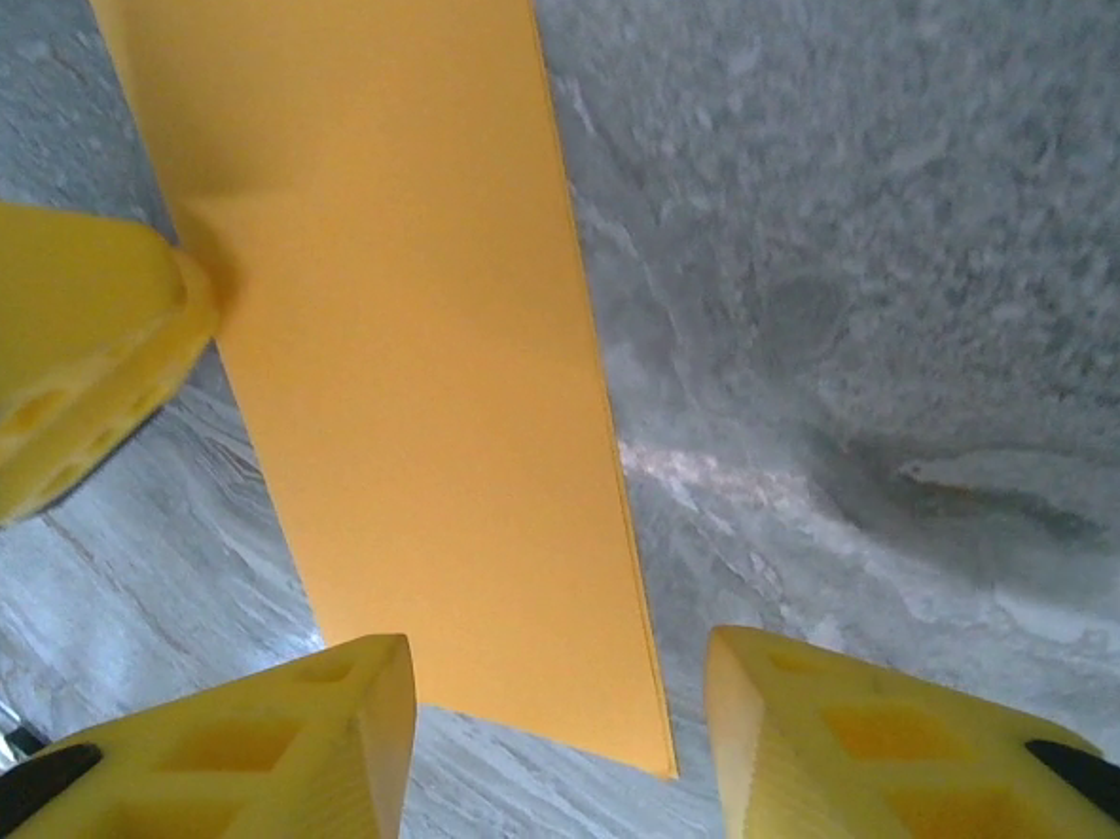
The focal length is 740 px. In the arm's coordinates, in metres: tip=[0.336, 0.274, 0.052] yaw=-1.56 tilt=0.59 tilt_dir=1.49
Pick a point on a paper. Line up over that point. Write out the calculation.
Paper: pixel (400, 366)
Where the gripper would land: (679, 532)
Offset right in the picture: about -0.056 m
Offset up in the picture: about 0.020 m
Picture right, in the arm's axes = (cos(yaw), sin(yaw)) = (cos(-1.56), sin(-1.56)) = (0.011, -1.000)
Picture up, in the arm's axes = (-sin(yaw), cos(yaw)) = (1.000, 0.011)
Move = offset right * picture right + offset up * picture up = -0.056 * (0.011, -1.000) + 0.020 * (1.000, 0.011) = (0.019, 0.056) m
Goal = tip + move = (0.336, 0.274) + (0.019, 0.056) = (0.355, 0.330) m
Length of the move = sqrt(0.019^2 + 0.056^2) = 0.059 m
Lined up before moving (within 0.02 m)? 0.059 >= 0.02, so no
